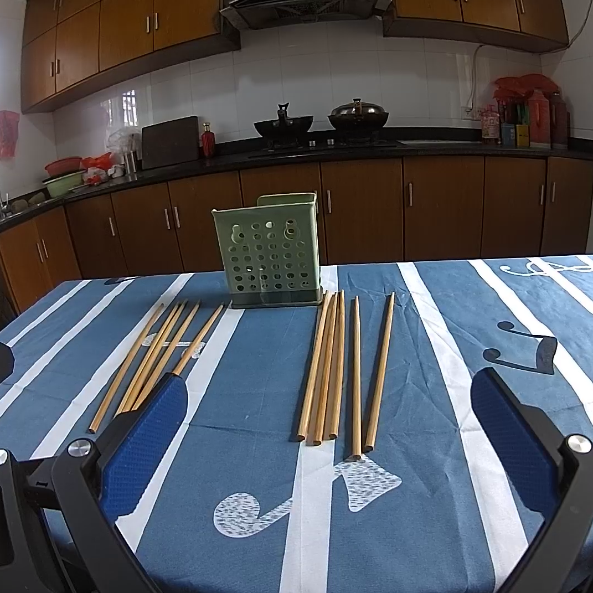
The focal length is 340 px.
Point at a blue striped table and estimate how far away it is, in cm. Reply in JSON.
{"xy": [552, 336], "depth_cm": 34.7}
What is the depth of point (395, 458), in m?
0.232
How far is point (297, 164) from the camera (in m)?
1.495
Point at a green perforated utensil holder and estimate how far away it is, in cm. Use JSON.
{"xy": [269, 253], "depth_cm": 44.0}
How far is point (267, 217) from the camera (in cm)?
41.5
